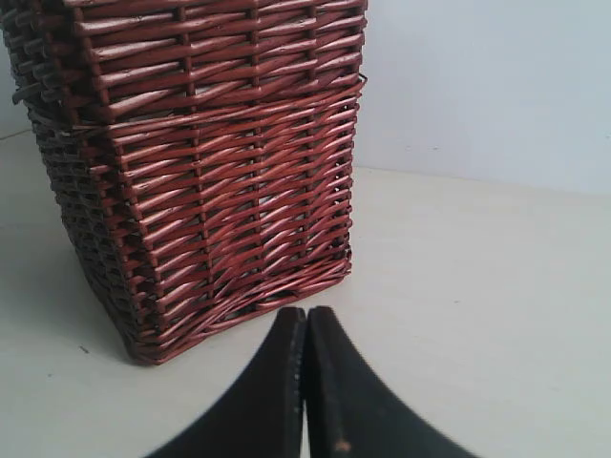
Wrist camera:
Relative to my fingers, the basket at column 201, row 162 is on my left.
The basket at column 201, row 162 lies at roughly 315 millimetres from the camera.
